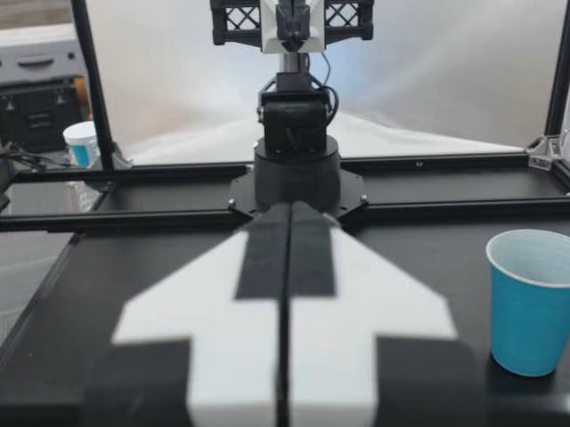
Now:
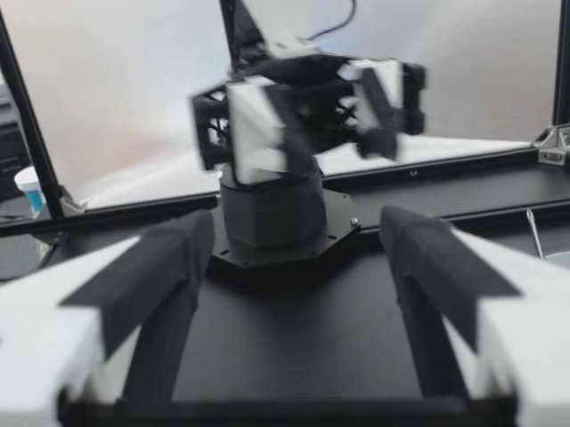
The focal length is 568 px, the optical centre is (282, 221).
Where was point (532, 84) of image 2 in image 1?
[530, 97]
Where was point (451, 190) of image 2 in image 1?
[449, 182]
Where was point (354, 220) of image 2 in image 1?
[364, 196]
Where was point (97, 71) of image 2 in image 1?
[157, 47]
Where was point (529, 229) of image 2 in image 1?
[508, 220]
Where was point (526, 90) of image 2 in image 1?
[525, 102]
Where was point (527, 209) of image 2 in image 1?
[510, 203]
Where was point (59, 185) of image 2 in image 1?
[112, 142]
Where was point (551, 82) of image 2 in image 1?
[547, 97]
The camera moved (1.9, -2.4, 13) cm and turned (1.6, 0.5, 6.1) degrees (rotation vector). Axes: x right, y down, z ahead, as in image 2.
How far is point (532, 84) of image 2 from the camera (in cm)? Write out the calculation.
In image 1: (530, 97)
Lens distortion: small
Without the rotation = (530, 97) rotated by (-1.6, -0.5, -6.1) degrees = (509, 89)
Disparity in x = 509 - 532 = -23 px
Pixels from centre = 509 - 282 = 227 px
Depth = (focal length * move right - pixels from centre * move ahead) / disparity = (568 * 1.9 - 227 * 13) / (-23) = (1079.2 - 2951) / (-23) = -1871.8 / (-23) = 81.4 cm
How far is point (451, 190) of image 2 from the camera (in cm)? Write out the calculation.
In image 1: (449, 182)
Lens distortion: small
Without the rotation = (449, 182) rotated by (-1.6, -0.5, -6.1) degrees = (439, 181)
Disparity in x = 439 - 451 = -12 px
Pixels from centre = 439 - 282 = 157 px
Depth = (focal length * move right - pixels from centre * move ahead) / disparity = (568 * 1.9 - 157 * 13) / (-12) = (1079.2 - 2041) / (-12) = -961.8 / (-12) = 80.1 cm
